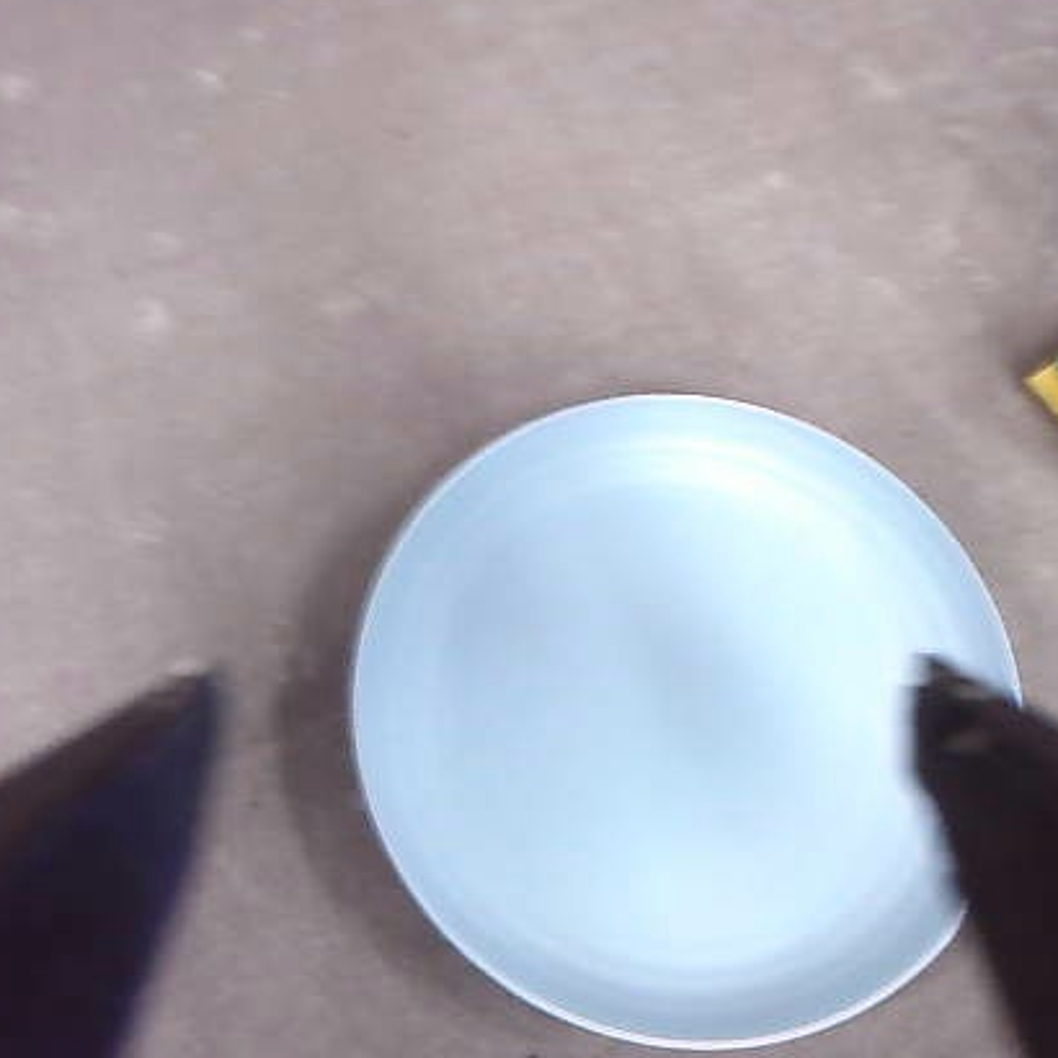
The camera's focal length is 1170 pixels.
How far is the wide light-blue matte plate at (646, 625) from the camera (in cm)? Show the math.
Physical span ≈ 20.1 cm
Edge pixels: (597, 1028), (751, 405)
Apparent span = √((751 - 597)² + (1028 - 405)²) = 642 px
Depth = focal length · physical span / apparent span = 1170 · 20.1 / 642 = 36.6 cm
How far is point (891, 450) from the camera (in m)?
0.43
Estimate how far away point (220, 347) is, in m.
0.45
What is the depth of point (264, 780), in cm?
36.5
